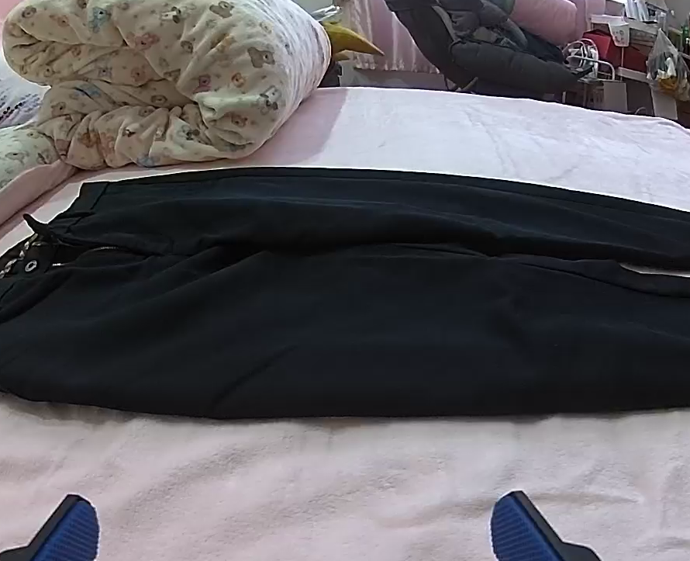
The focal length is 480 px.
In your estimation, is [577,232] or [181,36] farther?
[181,36]

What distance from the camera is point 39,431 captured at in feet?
0.810

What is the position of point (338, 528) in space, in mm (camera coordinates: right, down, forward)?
(-1, 114, 200)

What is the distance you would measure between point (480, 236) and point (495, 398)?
19.5cm

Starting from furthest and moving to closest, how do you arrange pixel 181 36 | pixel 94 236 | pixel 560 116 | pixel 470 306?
pixel 560 116
pixel 181 36
pixel 94 236
pixel 470 306

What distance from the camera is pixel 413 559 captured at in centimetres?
18.4

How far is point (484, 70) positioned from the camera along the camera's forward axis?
57.62 inches

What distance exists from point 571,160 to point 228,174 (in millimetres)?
558

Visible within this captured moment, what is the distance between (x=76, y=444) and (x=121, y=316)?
0.113m

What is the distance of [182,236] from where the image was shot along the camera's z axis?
0.443 metres

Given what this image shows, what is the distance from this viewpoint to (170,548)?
0.608ft

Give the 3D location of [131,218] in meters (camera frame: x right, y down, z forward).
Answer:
(-0.221, -0.072, 0.466)

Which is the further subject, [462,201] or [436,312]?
[462,201]

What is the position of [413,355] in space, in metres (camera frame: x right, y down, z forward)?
(0.044, 0.046, 0.296)

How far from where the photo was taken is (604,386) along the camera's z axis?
10.66 inches

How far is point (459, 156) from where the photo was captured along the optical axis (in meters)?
0.715

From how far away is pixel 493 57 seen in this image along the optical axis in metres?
1.439

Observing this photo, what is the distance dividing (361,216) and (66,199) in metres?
0.453

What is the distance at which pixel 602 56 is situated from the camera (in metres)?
1.772

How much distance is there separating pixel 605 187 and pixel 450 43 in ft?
3.480

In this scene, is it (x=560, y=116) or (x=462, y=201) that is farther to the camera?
(x=560, y=116)

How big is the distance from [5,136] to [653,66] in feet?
7.624

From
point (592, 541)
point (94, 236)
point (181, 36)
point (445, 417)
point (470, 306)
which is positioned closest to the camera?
point (592, 541)
